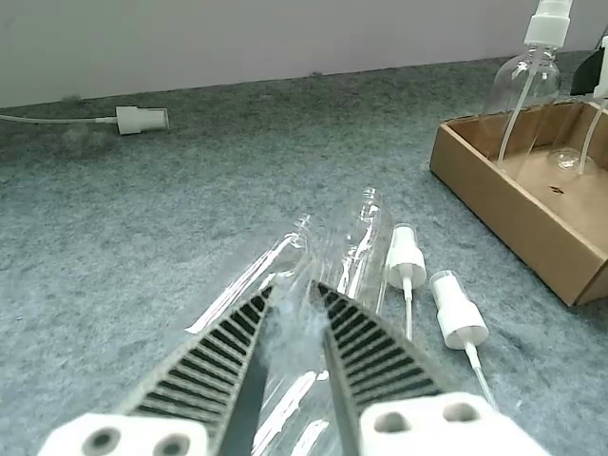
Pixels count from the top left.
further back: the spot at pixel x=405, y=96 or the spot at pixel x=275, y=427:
spot at pixel x=405, y=96
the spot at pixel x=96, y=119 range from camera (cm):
37
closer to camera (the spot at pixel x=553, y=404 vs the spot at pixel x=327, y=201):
spot at pixel x=553, y=404
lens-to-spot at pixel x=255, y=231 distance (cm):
29
